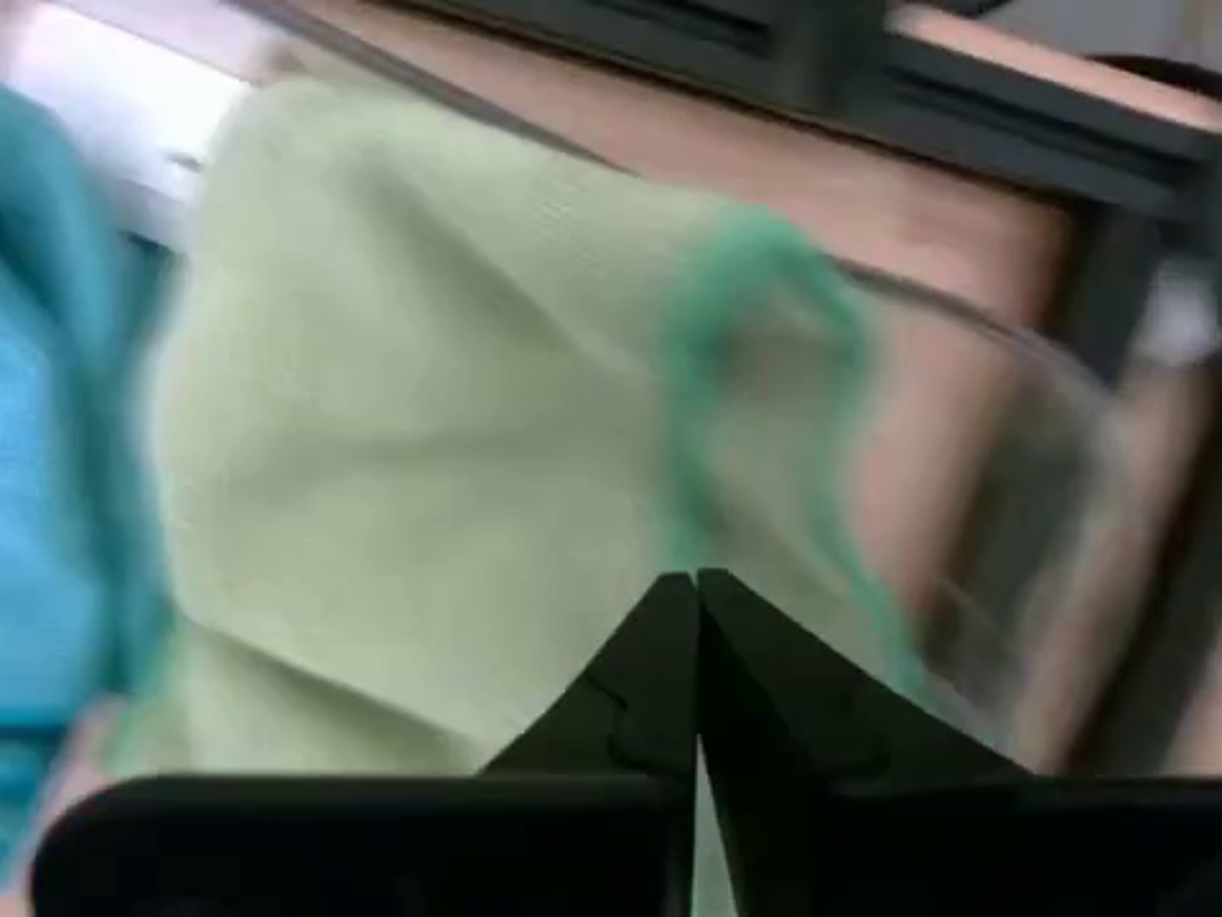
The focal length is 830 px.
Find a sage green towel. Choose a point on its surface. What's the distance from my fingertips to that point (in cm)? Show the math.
Where the fingertips would meet: pixel (688, 603), depth ≈ 10.9 cm
Sage green towel: pixel (512, 380), depth ≈ 17.5 cm
Ahead = object depth − fingertip depth = 17.5 − 10.9 = 6.6 cm
Right of the fingertips ≈ -3.1 cm
Down from the fingertips ≈ -3.6 cm
Total distance = √(ahead² + right² + down²) = √(6.6² + (-3.1)² + (-3.6)²) = 8.1 cm
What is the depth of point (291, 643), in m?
0.17
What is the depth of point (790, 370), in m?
0.19
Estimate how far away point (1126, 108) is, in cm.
17.8
